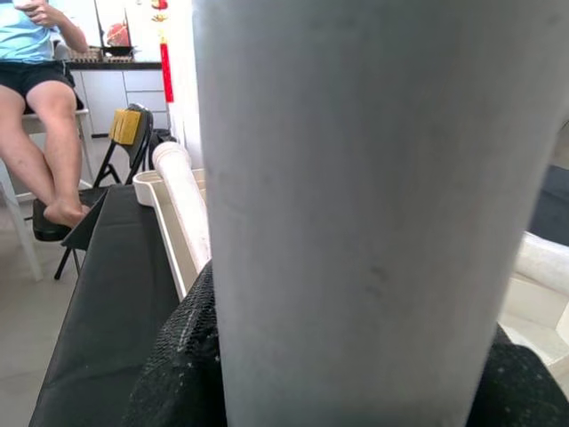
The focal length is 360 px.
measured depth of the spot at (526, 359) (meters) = 0.064
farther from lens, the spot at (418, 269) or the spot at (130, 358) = spot at (130, 358)
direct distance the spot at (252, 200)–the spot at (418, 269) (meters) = 0.027
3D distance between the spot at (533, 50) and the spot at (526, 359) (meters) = 0.051
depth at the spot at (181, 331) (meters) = 0.063
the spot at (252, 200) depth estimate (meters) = 0.057
